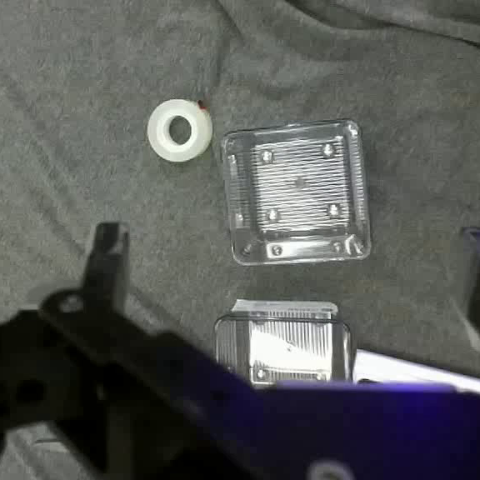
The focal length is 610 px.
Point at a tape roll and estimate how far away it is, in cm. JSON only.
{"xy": [177, 107], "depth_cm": 52.2}
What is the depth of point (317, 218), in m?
0.505
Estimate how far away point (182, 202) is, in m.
0.545
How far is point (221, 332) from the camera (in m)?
0.548
